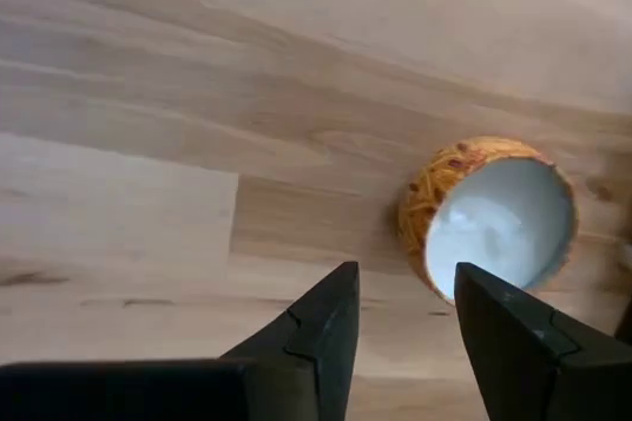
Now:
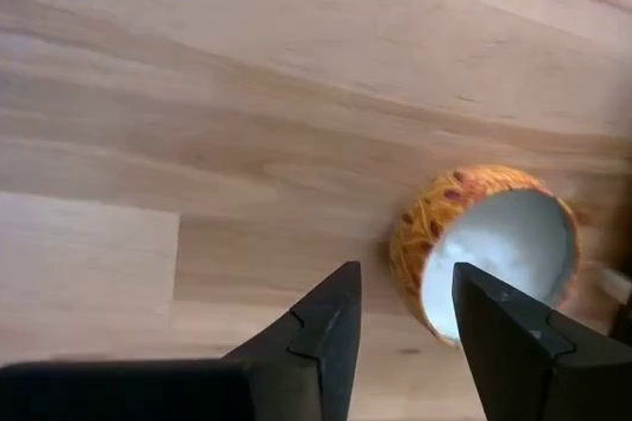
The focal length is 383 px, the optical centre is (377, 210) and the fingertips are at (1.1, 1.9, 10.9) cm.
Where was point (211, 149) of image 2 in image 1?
[268, 115]
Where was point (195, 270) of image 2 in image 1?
[249, 227]
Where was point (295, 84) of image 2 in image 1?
[344, 57]
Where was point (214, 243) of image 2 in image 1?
[266, 202]
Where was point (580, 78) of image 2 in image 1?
[609, 58]
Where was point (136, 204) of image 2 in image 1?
[202, 164]
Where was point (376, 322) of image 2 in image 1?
[391, 283]
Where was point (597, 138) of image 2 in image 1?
[622, 116]
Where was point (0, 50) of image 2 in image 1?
[98, 23]
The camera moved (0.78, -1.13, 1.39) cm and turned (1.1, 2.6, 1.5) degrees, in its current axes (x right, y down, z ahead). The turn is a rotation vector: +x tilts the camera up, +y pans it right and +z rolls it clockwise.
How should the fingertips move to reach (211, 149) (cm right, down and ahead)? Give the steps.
Same point in image 1: (268, 115)
Lens distortion: small
Corrected for the turn = (268, 115) rotated by (-1.1, -2.6, -1.5) degrees = (247, 125)
Disparity in x = 247 - 211 = 36 px
Pixels from centre = 247 - 377 = -130 px
Depth = (focal length × move right - pixels from centre × move ahead) / disparity = (383 × 0.78 - (-130) × 1.39) / 36 = (298.74 - (-180.7)) / 36 = 479.44 / 36 = 13.3 cm
Right of the camera = (x - centre x) × depth / focal length = (211 - 377) × 13.3 / 383 = -5.8 cm
Down from the camera = (y - centre y) × depth / focal length = (149 - 210) × 13.3 / 383 = -2.1 cm
From the fingertips = (right, down, depth) - fingertips = (-5.8, -2.1, 13.3) - (1.1, 1.9, 10.9) = (-6.9, -4.0, 2.4) cm
Between the fingers? no
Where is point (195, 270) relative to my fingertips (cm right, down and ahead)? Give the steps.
Same point in image 1: (249, 227)
Lens distortion: small
Corrected for the turn = (249, 227) rotated by (-1.1, -2.6, -1.5) degrees = (230, 238)
Disparity in x = 230 - 195 = 35 px
Pixels from centre = 230 - 377 = -147 px
Depth = (focal length × move right - pixels from centre × move ahead) / disparity = (383 × 0.78 - (-147) × 1.39) / 35 = (298.74 - (-204.33)) / 35 = 503.07 / 35 = 14.4 cm
Right of the camera = (x - centre x) × depth / focal length = (195 - 377) × 14.4 / 383 = -6.8 cm
Down from the camera = (y - centre y) × depth / focal length = (270 - 210) × 14.4 / 383 = 2.3 cm
From the fingertips = (right, down, depth) - fingertips = (-6.8, 2.3, 14.4) - (1.1, 1.9, 10.9) = (-7.9, 0.4, 3.5) cm
Between the fingers? no
